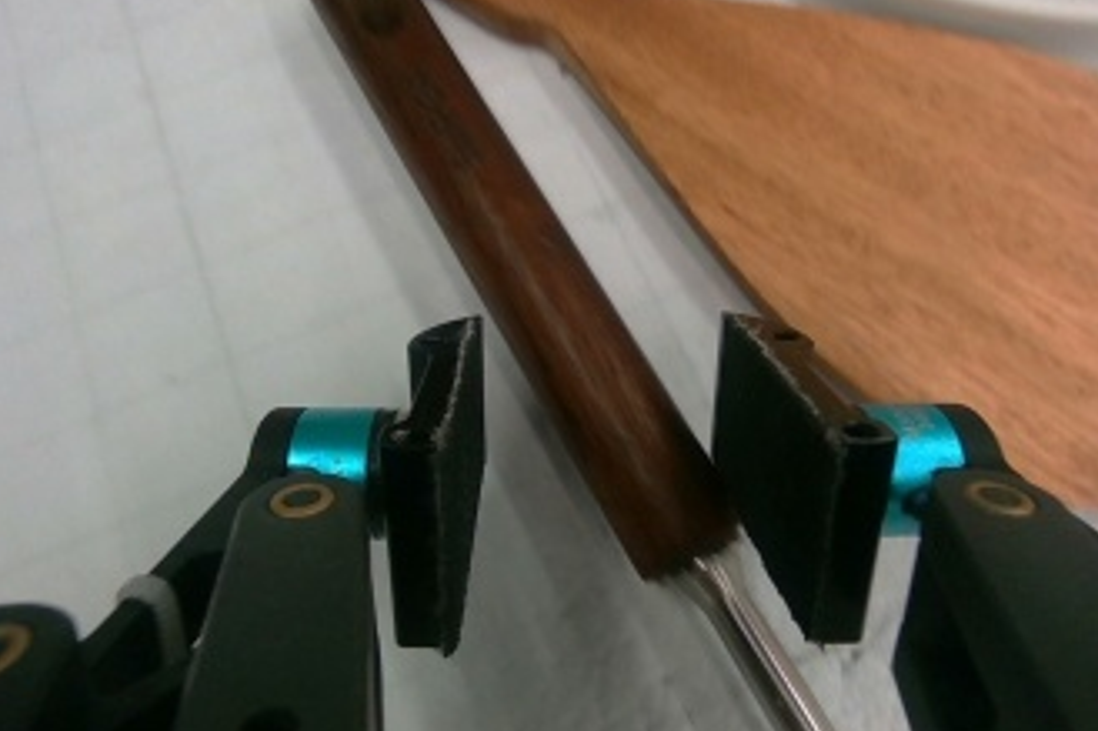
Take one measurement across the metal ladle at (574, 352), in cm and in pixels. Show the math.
True span ≈ 1.5 cm
Edge pixels: (533, 376), (623, 325)
Apparent span = √((623 − 533)² + (376 − 325)²) = 103 px
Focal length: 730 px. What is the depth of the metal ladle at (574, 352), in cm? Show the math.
Depth = focal length × true span / apparent span = 730 × 1.5 / 103 = 10.6 cm
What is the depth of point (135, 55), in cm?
14.6
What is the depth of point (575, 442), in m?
0.101
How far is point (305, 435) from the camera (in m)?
0.076
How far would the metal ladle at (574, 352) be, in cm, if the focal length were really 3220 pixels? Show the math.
Depth = focal length × true span / apparent span = 3220 × 1.5 / 103 = 46.9 cm
